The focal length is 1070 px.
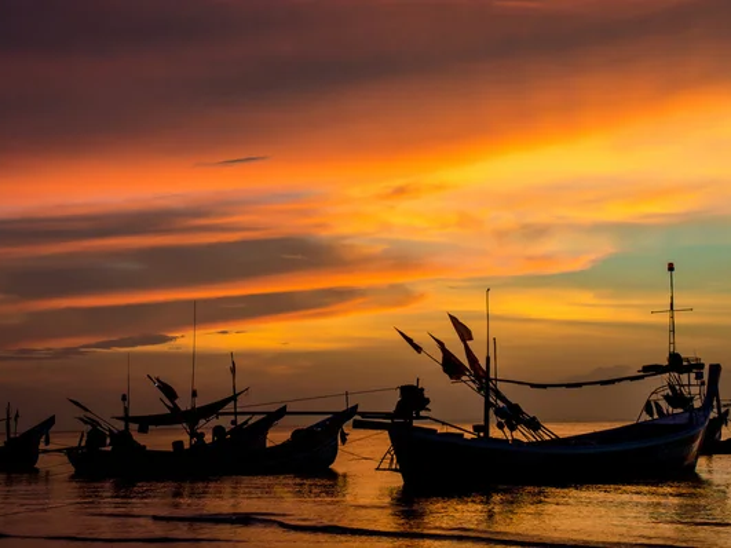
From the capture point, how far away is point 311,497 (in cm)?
5098

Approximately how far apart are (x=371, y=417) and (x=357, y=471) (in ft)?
97.5

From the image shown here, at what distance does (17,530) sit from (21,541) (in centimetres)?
335

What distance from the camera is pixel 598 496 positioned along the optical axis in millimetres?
50328

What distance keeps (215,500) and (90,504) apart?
549cm

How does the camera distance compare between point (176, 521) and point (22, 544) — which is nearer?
point (22, 544)

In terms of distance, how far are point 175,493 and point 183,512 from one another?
1106 centimetres

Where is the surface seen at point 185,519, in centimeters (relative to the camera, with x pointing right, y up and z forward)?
(-667, -909, 3958)

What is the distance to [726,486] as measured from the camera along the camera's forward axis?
198 feet

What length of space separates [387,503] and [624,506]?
1035 centimetres

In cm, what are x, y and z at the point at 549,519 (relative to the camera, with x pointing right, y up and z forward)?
(704, -938, 4093)

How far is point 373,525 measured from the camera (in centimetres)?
3875

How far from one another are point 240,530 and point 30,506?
1539cm

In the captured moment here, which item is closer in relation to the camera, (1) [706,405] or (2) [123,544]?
(2) [123,544]

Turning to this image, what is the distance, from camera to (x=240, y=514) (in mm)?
41716

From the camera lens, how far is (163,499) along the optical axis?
162ft

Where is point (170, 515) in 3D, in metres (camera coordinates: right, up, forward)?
(-7.52, -9.30, 41.17)

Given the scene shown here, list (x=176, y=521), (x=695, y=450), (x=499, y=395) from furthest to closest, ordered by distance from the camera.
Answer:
1. (x=695, y=450)
2. (x=499, y=395)
3. (x=176, y=521)

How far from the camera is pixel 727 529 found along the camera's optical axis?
39.1 meters

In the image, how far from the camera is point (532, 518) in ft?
135

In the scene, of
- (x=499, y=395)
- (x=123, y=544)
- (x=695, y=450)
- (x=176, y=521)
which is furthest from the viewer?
(x=695, y=450)

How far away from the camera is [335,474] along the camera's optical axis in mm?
72174

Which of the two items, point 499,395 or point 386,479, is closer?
point 499,395
